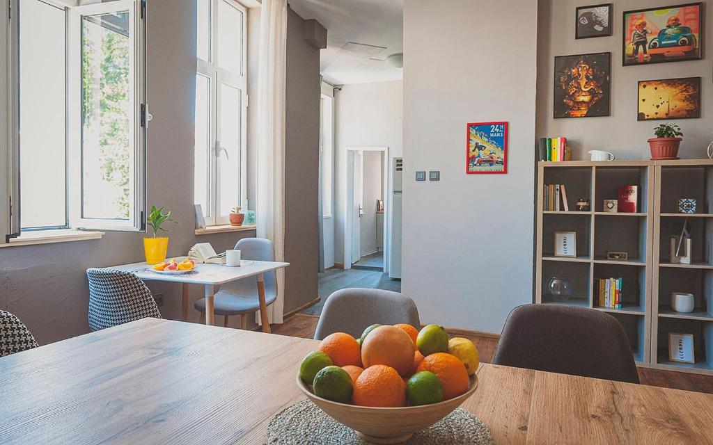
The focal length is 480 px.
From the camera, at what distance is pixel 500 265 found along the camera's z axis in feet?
12.8

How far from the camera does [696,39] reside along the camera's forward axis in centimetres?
346

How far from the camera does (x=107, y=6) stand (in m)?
2.74

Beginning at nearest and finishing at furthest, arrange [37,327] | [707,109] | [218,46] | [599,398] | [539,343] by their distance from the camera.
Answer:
[599,398] → [539,343] → [37,327] → [707,109] → [218,46]

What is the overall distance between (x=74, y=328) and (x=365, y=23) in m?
3.95

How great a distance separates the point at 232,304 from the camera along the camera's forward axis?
3.26 meters

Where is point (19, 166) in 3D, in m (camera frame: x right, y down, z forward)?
(-1.53, -0.25, 2.19)

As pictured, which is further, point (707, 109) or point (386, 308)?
point (707, 109)

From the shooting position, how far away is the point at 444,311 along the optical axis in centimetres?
411

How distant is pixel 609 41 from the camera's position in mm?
3684

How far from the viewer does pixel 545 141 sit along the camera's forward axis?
146 inches

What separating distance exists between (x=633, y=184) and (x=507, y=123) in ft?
3.39

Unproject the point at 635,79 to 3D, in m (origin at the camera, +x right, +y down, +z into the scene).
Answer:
(2.09, -1.07, 3.61)

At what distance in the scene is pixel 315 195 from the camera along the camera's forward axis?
5281 millimetres

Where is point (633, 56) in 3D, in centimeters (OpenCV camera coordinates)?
(206, -124, 360)

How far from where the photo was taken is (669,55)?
3.51 m

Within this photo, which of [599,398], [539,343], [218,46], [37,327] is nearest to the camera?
[599,398]

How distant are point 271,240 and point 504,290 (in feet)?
6.40

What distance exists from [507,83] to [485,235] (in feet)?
4.05

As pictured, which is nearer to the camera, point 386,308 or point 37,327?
point 386,308

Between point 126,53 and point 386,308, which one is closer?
point 386,308

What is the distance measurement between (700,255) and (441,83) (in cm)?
234

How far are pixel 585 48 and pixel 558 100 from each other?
432mm
